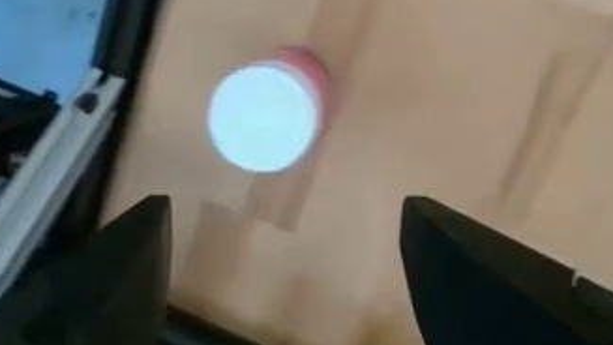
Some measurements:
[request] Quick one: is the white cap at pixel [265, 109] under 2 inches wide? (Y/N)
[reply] Y
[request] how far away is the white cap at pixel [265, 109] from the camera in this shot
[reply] Depth: 21.4 centimetres.
